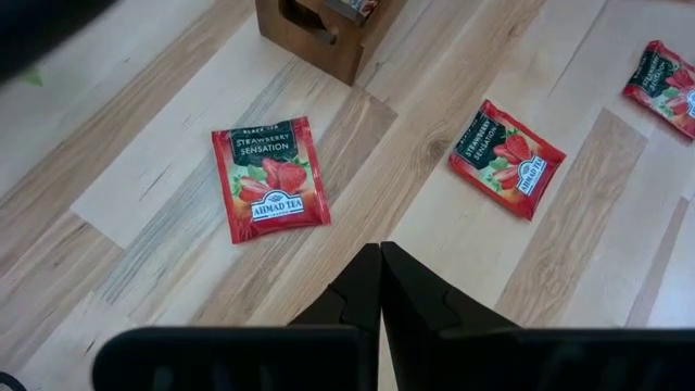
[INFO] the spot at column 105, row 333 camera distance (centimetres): 20
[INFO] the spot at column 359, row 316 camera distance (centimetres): 6
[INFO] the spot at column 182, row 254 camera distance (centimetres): 22
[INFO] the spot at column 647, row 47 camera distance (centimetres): 30
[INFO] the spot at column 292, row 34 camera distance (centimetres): 23
